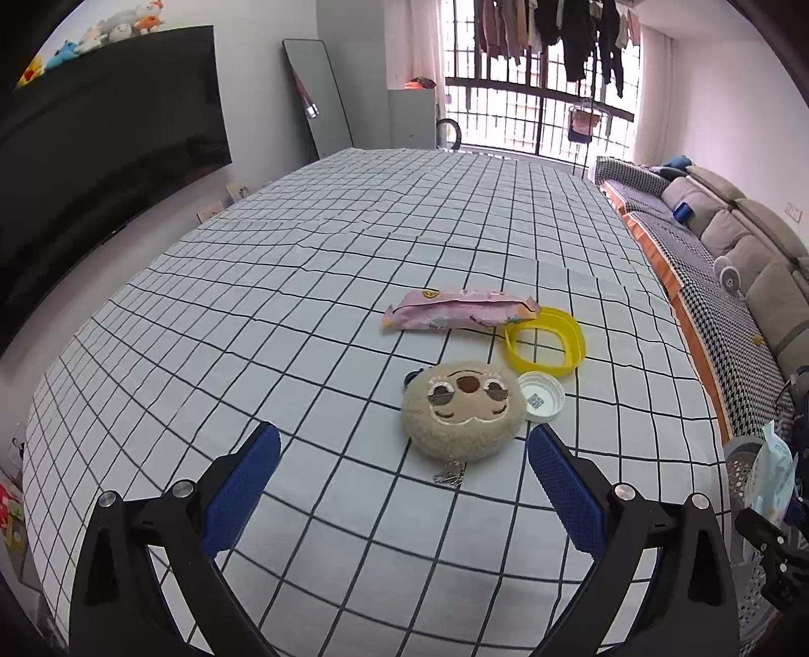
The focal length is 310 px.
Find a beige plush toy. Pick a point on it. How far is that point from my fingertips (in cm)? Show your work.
Where the fingertips would meet: at (404, 417), depth: about 13.1 cm
Beige plush toy: at (463, 410), depth: about 16.8 cm
Forward = object depth - fingertip depth = 16.8 - 13.1 = 3.7 cm
Right of the fingertips: about 3.3 cm
Down from the fingertips: about 0.6 cm
Total distance = sqrt(forward^2 + right^2 + down^2) = sqrt(3.7^2 + 3.3^2 + 0.6^2) = 5.0 cm
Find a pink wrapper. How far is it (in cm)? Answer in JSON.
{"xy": [458, 309], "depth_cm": 25.1}
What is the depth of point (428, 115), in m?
1.76
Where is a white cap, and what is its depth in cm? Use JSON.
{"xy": [541, 402], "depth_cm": 21.4}
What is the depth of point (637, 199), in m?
1.56
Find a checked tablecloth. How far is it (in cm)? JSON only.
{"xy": [253, 303], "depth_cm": 30.9}
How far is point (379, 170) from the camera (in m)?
0.67
